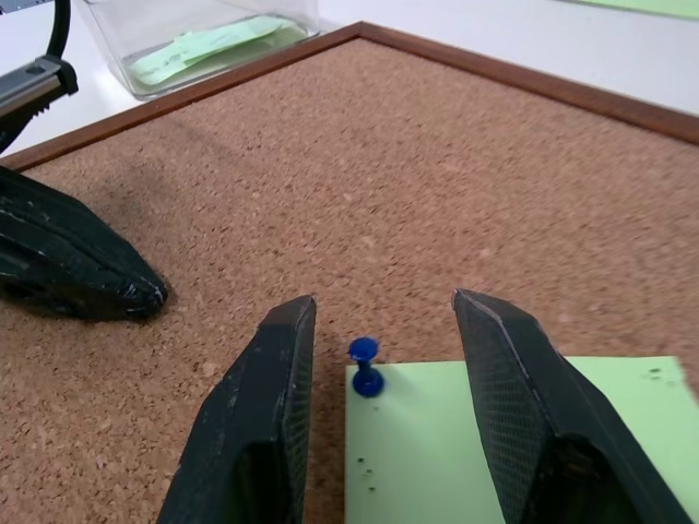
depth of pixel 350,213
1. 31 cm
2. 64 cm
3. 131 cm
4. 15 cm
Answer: 4.
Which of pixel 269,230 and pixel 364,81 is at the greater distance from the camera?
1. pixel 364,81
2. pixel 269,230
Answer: 1.
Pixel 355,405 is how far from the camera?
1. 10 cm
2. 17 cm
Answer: 1.
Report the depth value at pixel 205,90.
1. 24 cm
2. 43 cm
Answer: 1.
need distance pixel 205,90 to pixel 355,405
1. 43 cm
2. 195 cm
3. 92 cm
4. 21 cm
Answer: 4.
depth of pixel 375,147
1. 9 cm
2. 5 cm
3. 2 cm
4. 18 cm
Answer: 4.
